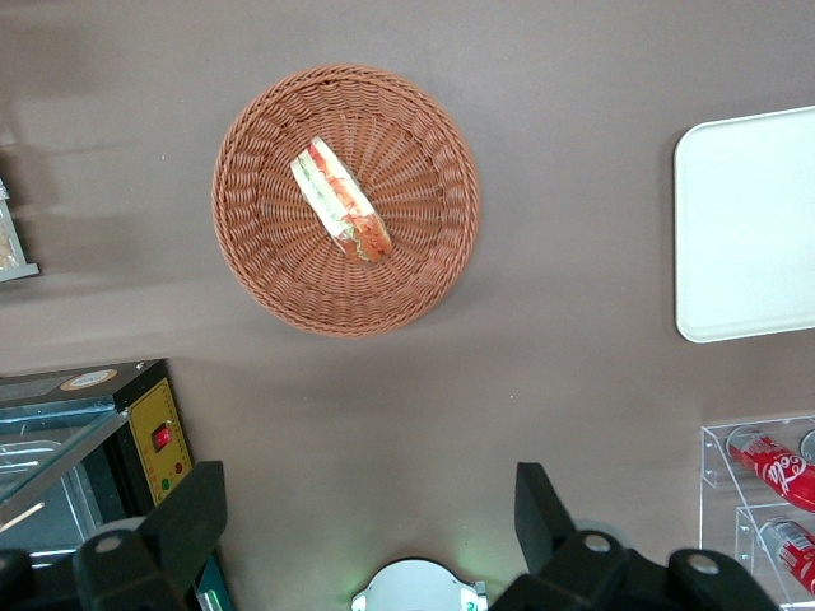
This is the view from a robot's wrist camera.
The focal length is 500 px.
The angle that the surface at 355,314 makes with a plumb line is 35°.
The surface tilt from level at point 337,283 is 8°.
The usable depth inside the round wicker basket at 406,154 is 5 cm.
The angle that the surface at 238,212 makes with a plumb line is 28°.
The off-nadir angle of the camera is 15°.
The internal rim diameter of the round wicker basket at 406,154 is 27 cm.
